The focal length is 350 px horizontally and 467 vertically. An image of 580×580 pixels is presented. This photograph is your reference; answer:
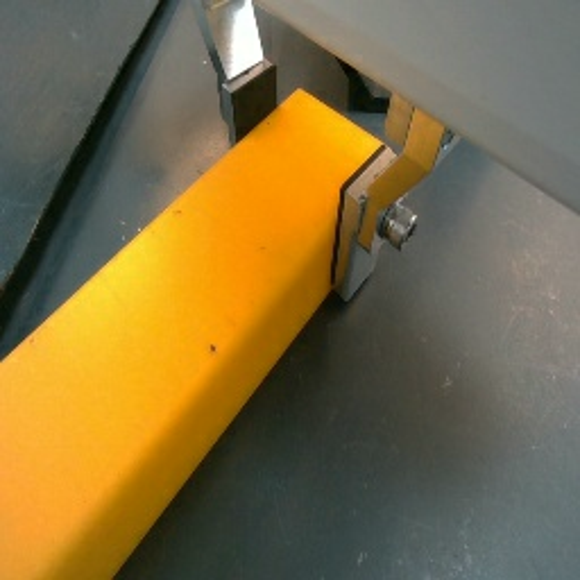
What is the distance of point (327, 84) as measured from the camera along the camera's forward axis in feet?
0.680

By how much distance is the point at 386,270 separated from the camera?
146 mm

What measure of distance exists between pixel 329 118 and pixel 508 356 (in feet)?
0.301

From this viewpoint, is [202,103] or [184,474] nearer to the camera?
[184,474]

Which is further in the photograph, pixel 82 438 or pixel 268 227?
pixel 268 227

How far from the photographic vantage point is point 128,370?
0.298 feet

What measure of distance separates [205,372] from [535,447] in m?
0.104

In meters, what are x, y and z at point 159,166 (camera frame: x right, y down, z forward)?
(-0.065, -0.049, 0.185)

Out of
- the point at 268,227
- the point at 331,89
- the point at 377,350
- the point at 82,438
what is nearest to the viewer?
the point at 82,438

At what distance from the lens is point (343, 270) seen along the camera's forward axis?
0.122 metres

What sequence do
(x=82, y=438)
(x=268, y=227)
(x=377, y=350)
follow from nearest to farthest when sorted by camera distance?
1. (x=82, y=438)
2. (x=268, y=227)
3. (x=377, y=350)

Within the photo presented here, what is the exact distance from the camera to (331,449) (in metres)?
0.115

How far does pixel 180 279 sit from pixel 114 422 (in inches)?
1.31

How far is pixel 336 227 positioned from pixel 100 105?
15.7 centimetres

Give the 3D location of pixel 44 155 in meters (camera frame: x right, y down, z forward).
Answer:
(-0.115, -0.048, 0.168)

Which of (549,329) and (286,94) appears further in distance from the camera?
(286,94)

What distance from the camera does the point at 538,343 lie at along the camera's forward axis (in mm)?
127

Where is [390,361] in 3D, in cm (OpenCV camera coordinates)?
(3.9, 1.9, 12.8)

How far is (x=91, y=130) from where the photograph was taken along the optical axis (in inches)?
7.61

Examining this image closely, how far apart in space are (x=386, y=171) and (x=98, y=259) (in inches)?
5.07

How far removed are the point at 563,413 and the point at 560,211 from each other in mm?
74

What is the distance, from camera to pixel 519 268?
0.465 ft

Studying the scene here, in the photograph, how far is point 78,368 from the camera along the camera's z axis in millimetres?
91
